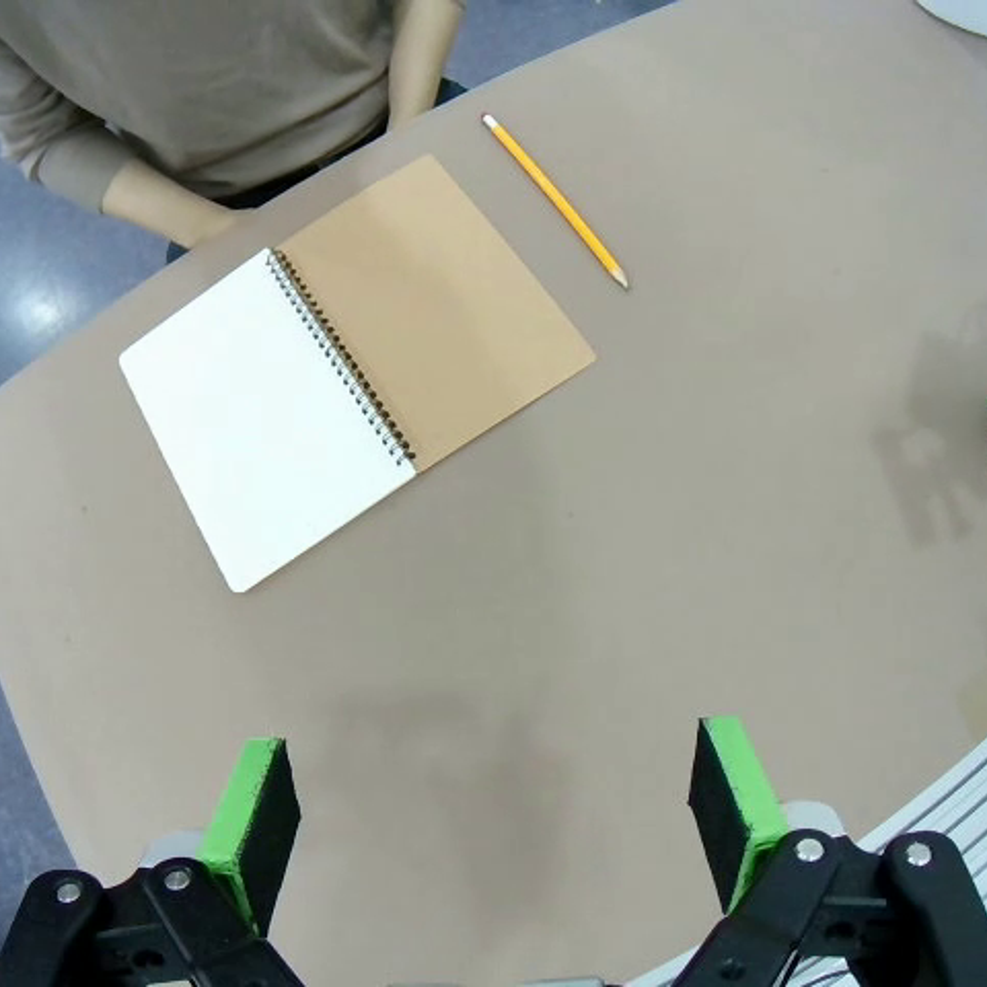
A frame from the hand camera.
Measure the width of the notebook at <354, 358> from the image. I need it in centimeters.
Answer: That'd be about 28.0 centimeters.
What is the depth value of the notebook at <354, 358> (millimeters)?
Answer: 490 millimeters, roughly.
